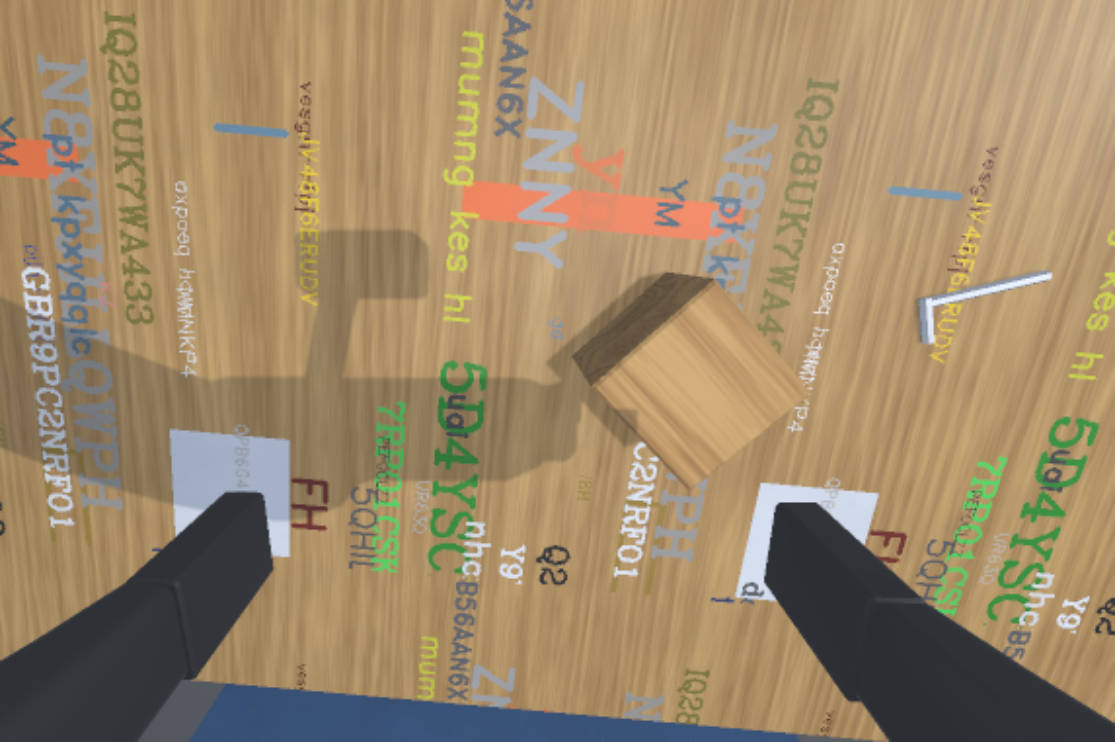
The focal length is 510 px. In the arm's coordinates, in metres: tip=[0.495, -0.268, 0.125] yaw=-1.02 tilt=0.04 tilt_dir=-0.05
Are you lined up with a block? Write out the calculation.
Block: pixel (689, 374)
Going straight down, the gripper lands at: (508, 382)
Offset right in the picture ~ 0.061 m
Offset up in the picture ~ 0.017 m
Picture right, in the arm's axes = (cos(yaw), sin(yaw)) = (cos(-1.02), sin(-1.02)) = (0.523, -0.852)
Picture up, in the arm's axes = (-sin(yaw), cos(yaw)) = (0.852, 0.523)
Move = offset right * picture right + offset up * picture up = 0.061 * (0.523, -0.852) + 0.017 * (0.852, 0.523) = (0.046, -0.043) m
Goal = tip + move = (0.495, -0.268) + (0.046, -0.043) = (0.541, -0.311) m
Distance to move = sqrt(0.046**2 + (-0.043)**2) = 0.063 m
Lined up (within 0.02 m)? 0.063 >= 0.02, so no
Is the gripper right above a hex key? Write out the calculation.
Hex key: pixel (969, 295)
Going straight down, the gripper lands at: (508, 382)
Offset right in the picture ~ 0.193 m
Offset up in the picture ~ 0.040 m
Picture right, in the arm's axes = (cos(yaw), sin(yaw)) = (cos(-1.02), sin(-1.02)) = (0.523, -0.852)
Picture up, in the arm's axes = (-sin(yaw), cos(yaw)) = (0.852, 0.523)
Move = offset right * picture right + offset up * picture up = 0.193 * (0.523, -0.852) + 0.040 * (0.852, 0.523) = (0.135, -0.144) m
Goal = tip + move = (0.495, -0.268) + (0.135, -0.144) = (0.630, -0.412) m
Distance to move = sqrt(0.135**2 + (-0.144)**2) = 0.197 m
Lined up (within 0.02 m)? 0.197 >= 0.02, so no
